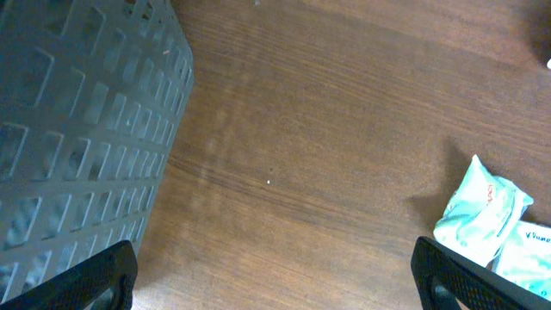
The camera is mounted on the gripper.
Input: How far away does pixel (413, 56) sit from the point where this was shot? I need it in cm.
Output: 36.4 cm.
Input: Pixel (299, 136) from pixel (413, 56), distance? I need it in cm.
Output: 18.4 cm.
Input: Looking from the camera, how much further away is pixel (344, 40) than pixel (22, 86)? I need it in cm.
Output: 24.5 cm.
